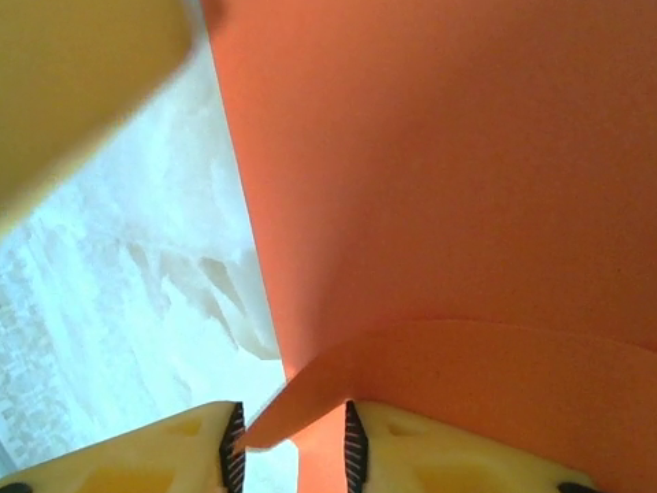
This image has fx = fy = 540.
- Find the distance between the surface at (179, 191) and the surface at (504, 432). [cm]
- 7.7 cm.
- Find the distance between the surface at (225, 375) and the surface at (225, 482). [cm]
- 4.4 cm.
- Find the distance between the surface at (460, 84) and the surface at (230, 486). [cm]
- 7.4 cm.
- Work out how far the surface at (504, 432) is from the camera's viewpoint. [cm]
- 7.6 cm.
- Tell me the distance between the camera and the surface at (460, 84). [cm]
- 6.3 cm.
